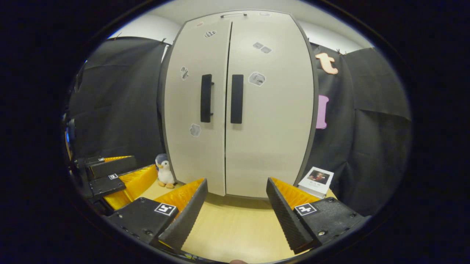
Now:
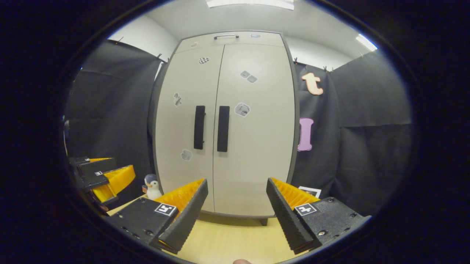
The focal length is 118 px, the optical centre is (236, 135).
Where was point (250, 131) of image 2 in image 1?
[266, 101]
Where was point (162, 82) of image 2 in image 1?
[168, 62]
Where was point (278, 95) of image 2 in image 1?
[295, 66]
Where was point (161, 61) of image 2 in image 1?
[166, 45]
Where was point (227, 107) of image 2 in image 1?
[241, 76]
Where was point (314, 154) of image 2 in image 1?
[328, 134]
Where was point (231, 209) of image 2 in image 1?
[244, 188]
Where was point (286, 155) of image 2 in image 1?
[304, 130]
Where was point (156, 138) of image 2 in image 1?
[165, 115]
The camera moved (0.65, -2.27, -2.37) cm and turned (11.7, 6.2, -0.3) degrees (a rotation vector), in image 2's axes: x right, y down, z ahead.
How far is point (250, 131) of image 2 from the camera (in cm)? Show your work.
Match in image 1: (266, 101)
Lens distortion: too large to triangulate
Depth ≈ 31.4 cm
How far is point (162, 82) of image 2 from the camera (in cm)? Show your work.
Match in image 1: (168, 62)
Lens distortion: too large to triangulate
Depth ≈ 35.3 cm
